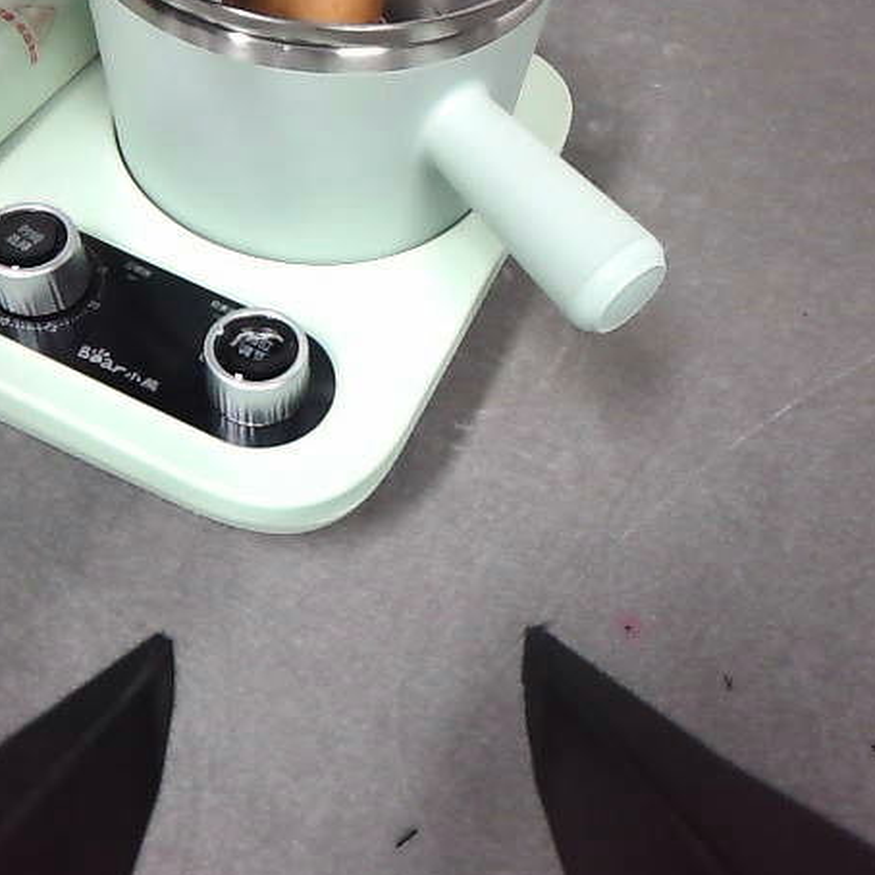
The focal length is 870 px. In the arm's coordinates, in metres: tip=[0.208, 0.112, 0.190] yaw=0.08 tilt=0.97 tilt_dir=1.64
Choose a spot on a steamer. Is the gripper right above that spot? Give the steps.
Steamer: at (295, 149)
Going straight down, the gripper lands at: (338, 870)
Error right in the image ≈ -0.016 m
Error up in the image ≈ 0.184 m
Image right, in the arm's axes = (cos(yaw), sin(yaw)) = (cos(0.08), sin(0.08)) = (0.997, 0.080)
Image up, in the arm's axes = (-sin(yaw), cos(yaw)) = (-0.080, 0.997)
Move = error right × image right + error up × image up = -0.016 × (0.997, 0.080) + 0.184 × (-0.080, 0.997) = (-0.031, 0.182) m
Target = tip + move = (0.208, 0.112) + (-0.031, 0.182) = (0.177, 0.294) m
Distance to move = √((-0.031)² + 0.182²) = 0.185 m
Lined up (within 0.02 m)? 0.185 ≥ 0.02, so no
